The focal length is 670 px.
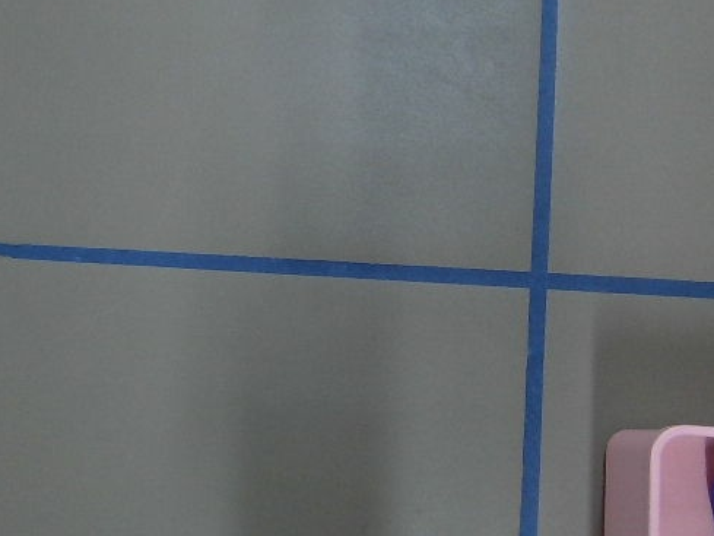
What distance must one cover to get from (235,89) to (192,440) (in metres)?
0.226

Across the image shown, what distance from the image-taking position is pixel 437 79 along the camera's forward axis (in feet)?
1.416

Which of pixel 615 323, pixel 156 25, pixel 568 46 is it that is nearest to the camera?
pixel 615 323

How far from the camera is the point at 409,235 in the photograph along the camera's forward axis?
16.45 inches

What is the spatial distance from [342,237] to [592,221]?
151mm

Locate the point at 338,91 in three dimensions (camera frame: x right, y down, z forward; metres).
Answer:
(-0.012, -0.114, 0.436)

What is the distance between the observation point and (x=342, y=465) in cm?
40.0

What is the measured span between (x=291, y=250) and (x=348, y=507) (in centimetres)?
15.9

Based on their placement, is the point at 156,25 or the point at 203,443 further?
the point at 156,25

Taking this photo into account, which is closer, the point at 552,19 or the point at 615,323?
the point at 615,323

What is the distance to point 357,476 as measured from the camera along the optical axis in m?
0.398

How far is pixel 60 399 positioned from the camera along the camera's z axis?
0.421 meters

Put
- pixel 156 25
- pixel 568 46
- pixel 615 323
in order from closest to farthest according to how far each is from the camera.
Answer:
pixel 615 323
pixel 568 46
pixel 156 25

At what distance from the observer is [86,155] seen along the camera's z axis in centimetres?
44.5

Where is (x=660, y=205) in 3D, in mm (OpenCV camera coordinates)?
(182, -38, 407)

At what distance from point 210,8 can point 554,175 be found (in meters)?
0.251

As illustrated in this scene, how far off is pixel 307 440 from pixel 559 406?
150 millimetres

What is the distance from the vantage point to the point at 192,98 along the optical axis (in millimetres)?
445

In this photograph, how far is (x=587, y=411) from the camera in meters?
0.393

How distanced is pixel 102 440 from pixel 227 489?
0.277ft

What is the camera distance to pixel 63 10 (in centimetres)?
46.3

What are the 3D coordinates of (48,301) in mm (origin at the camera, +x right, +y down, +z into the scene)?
(-199, 22, 432)

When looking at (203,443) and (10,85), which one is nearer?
(203,443)
